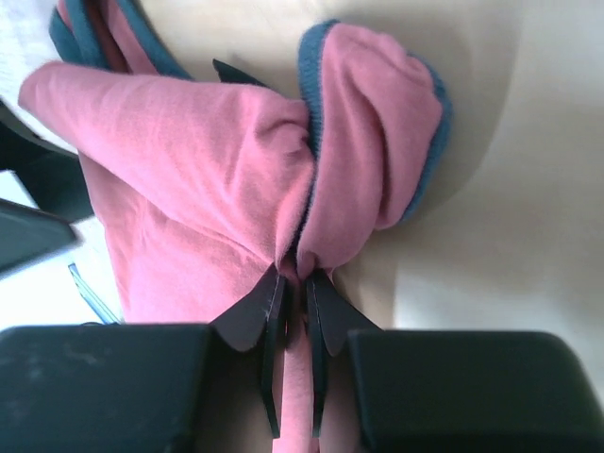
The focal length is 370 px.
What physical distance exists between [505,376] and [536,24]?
78mm

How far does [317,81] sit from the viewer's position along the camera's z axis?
0.368ft

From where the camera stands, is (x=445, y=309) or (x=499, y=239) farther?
(x=445, y=309)

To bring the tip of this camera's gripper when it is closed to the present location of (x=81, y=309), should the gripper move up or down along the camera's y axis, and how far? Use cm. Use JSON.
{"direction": "down", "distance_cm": 16.0}

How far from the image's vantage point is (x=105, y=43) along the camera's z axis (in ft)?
0.64

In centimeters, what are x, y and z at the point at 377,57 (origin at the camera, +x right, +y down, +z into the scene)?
(2.0, -4.5, 9.8)

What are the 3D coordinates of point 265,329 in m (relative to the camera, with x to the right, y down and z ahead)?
(-0.008, 0.023, 0.080)

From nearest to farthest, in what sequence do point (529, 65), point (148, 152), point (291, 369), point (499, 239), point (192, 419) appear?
point (192, 419), point (529, 65), point (499, 239), point (291, 369), point (148, 152)

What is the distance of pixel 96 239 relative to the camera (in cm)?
45.9

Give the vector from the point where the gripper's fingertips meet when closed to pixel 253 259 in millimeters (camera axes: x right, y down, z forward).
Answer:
(-18, -4, 3)

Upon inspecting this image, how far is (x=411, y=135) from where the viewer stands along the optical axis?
3.81 inches

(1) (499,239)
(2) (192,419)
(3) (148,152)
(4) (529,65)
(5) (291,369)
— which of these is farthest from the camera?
(3) (148,152)

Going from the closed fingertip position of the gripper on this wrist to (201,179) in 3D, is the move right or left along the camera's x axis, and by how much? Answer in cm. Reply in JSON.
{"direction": "left", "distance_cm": 3.5}

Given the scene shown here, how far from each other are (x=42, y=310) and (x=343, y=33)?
85.0 cm

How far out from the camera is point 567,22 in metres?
0.07

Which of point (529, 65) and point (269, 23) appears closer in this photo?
point (529, 65)

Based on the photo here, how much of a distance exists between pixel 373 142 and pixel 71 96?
0.15 m

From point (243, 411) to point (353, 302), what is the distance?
4.03 inches

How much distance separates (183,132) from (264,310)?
3.04 inches

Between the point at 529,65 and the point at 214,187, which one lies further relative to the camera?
the point at 214,187

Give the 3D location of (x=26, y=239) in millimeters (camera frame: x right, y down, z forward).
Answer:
(-126, 6, 166)

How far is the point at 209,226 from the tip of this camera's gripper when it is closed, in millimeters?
40

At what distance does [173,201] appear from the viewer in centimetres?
15.7

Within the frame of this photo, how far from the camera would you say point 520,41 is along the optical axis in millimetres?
80

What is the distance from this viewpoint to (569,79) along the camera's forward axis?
7.6 cm

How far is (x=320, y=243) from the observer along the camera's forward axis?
4.63 inches
